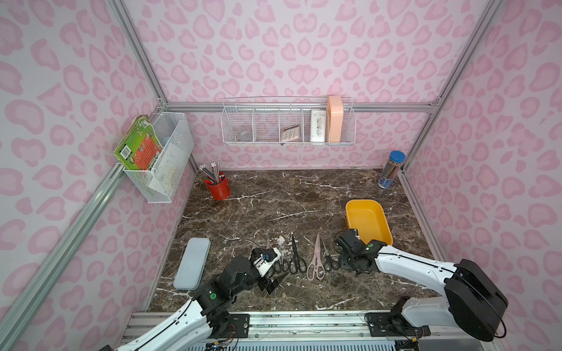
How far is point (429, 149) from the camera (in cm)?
107.4
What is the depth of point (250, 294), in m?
0.823
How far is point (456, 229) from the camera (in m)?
0.918
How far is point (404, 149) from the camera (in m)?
1.178
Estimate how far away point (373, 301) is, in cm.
80.0
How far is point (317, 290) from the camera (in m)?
0.826
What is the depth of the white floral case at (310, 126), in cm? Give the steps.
True size: about 13.7 cm
Edge pixels: (310, 142), (311, 109)
Size in pixels = sqrt((311 - 310)^2 + (142 - 109)^2) = 33 px
Focal length: about 220 px
Distance = focal length * true size / size in pixels = 220 * 13.7 / 33 = 91.3 cm
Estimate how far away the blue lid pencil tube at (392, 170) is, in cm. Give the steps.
True size: about 21.7 cm
Edge pixels: (382, 189), (401, 150)
Size in pixels = sqrt((401 - 382)^2 + (189 - 150)^2) = 43 px
Distance = focal length * true size / size in pixels = 220 * 21.7 / 43 = 111.0 cm
